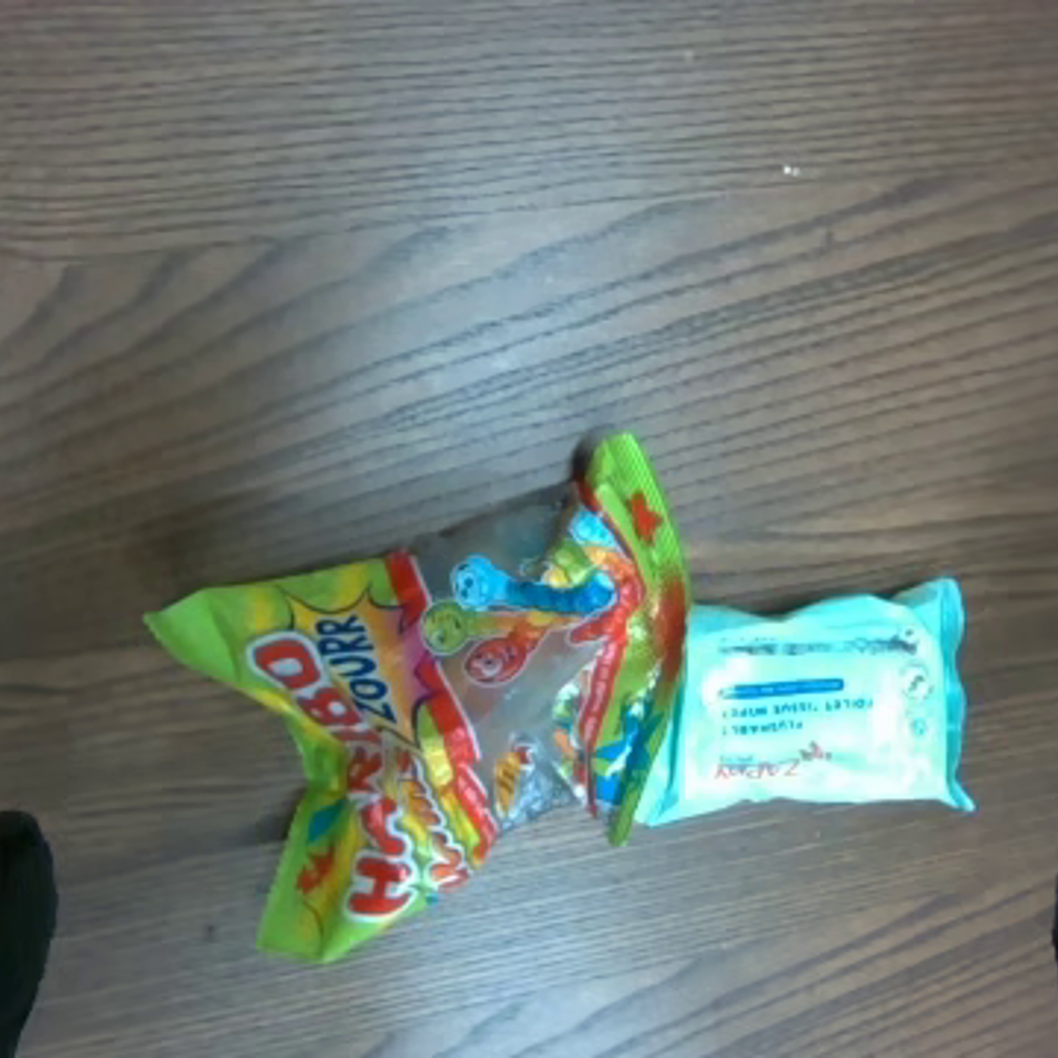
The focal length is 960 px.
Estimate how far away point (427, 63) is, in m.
0.311
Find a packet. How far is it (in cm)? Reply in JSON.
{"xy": [821, 692], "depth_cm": 33.5}
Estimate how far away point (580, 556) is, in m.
0.307
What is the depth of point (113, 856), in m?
0.324
